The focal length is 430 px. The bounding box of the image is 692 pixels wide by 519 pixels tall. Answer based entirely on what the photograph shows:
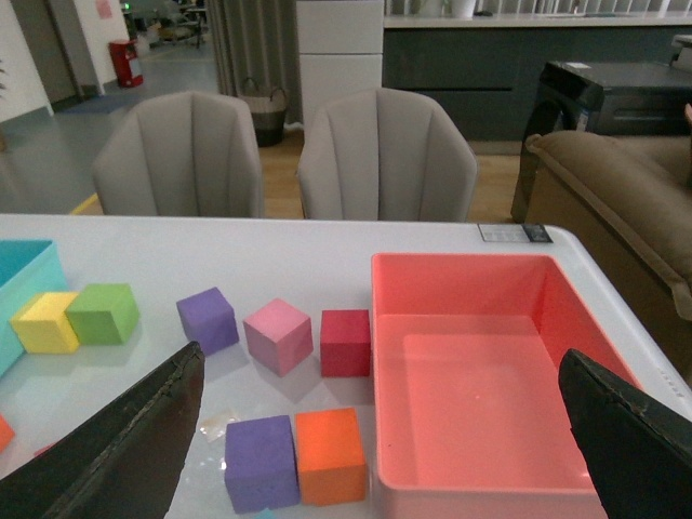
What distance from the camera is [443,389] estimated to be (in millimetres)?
524

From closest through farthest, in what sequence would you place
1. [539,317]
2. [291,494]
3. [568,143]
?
[291,494]
[539,317]
[568,143]

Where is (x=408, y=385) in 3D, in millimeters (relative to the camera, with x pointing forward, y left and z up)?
(530, -76, -149)

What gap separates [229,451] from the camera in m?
0.391

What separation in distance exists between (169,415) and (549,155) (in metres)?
1.726

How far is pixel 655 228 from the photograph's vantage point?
1.025 m

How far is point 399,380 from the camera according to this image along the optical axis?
0.537 m

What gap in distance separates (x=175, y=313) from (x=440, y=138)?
76.9 centimetres

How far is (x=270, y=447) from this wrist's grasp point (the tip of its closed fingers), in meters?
0.337

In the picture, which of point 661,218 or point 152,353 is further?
point 661,218

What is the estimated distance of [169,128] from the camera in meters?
1.188

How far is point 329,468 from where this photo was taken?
38.0 centimetres

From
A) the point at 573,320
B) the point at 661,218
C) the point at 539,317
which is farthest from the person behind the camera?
the point at 661,218

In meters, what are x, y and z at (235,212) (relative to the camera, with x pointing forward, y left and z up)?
(1.194, 0.309, 0.145)

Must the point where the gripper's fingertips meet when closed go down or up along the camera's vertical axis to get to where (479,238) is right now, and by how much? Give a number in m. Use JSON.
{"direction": "up", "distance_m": 0.075}

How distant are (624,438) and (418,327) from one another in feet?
1.792

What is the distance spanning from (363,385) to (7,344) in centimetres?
46.2

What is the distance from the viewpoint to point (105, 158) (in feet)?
3.723

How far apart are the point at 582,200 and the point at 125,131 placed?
4.539 feet

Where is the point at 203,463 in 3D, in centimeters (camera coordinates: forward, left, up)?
(44.8, 15.0, -20.8)

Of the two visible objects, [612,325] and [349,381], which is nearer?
[349,381]

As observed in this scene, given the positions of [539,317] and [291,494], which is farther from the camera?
[539,317]

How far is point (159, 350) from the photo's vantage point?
23.08 inches

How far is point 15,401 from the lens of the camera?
0.515 metres

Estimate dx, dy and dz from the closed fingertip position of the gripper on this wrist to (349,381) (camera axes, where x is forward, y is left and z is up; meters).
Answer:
(0.442, 0.004, -0.124)

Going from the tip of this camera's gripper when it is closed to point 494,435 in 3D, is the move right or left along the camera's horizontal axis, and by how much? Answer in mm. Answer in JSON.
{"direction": "right", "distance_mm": 155}

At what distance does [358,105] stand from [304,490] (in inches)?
36.02
